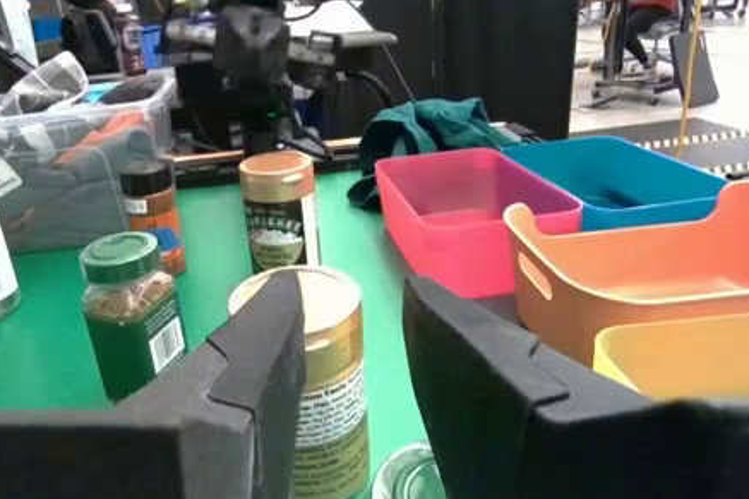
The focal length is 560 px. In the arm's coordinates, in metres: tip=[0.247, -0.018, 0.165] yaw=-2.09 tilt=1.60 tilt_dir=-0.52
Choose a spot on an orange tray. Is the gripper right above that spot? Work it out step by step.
Orange tray: at (737, 263)
Going straight down, the gripper lands: below the image
Gap right in the image ≈ 0.300 m
Gap up in the image ≈ 0.276 m
Image right, in the arm's axes = (cos(yaw), sin(yaw)) = (cos(-2.09), sin(-2.09)) = (-0.496, -0.868)
Image up, in the arm's axes = (-sin(yaw), cos(yaw)) = (0.868, -0.496)
Move = gap right * image right + gap up * image up = 0.300 * (-0.496, -0.868) + 0.276 * (0.868, -0.496) = (0.091, -0.397) m
New position = tip + move = (0.247, -0.018) + (0.091, -0.397) = (0.338, -0.415) m
Length of the move = sqrt(0.091^2 + (-0.397)^2) = 0.407 m
Lined up (within 0.02 m)? 0.407 >= 0.02, so no
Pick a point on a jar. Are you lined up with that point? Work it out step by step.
Jar: at (129, 300)
Going straight down, the gripper lands: below the image
Gap right in the image ≈ -0.115 m
Gap up in the image ≈ 0.181 m
Image right, in the arm's axes = (cos(yaw), sin(yaw)) = (cos(-2.09), sin(-2.09)) = (-0.496, -0.868)
Image up, in the arm's axes = (-sin(yaw), cos(yaw)) = (0.868, -0.496)
Move = gap right * image right + gap up * image up = -0.115 * (-0.496, -0.868) + 0.181 * (0.868, -0.496) = (0.214, 0.010) m
New position = tip + move = (0.247, -0.018) + (0.214, 0.010) = (0.461, -0.008) m
Length of the move = sqrt(0.214^2 + 0.010^2) = 0.214 m
Lined up (within 0.02 m)? 0.214 >= 0.02, so no
